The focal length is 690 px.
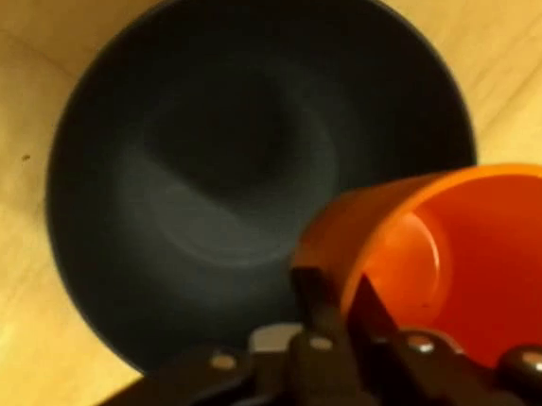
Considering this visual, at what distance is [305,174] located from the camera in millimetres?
323

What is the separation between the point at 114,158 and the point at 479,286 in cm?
15.6

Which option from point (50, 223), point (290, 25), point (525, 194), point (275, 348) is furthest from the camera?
point (290, 25)

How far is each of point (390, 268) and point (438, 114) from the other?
0.251 ft

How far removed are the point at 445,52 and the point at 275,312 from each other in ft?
0.47

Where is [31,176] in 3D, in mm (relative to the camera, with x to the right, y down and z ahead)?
(-109, -12, 309)

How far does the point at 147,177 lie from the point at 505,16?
182 mm

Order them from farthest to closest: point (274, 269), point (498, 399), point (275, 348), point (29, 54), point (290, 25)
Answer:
1. point (274, 269)
2. point (29, 54)
3. point (290, 25)
4. point (275, 348)
5. point (498, 399)

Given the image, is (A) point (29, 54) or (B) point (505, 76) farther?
(B) point (505, 76)

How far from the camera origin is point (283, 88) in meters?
0.31

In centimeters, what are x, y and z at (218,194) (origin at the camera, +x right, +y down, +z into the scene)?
(-2.4, -0.4, 31.9)

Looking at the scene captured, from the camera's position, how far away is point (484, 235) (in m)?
0.21

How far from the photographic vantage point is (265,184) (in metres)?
0.32

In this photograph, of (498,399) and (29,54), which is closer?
(498,399)

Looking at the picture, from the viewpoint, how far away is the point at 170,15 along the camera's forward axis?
24.7cm

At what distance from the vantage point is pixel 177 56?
0.28 metres

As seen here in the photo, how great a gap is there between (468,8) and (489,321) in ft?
0.57

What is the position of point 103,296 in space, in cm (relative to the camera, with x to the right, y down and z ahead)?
(-6.9, 3.8, 27.7)

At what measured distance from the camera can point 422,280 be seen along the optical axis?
231 millimetres

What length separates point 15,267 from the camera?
0.32m

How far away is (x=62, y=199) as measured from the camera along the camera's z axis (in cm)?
26.1

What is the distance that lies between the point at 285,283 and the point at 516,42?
157mm

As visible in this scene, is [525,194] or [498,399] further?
[525,194]
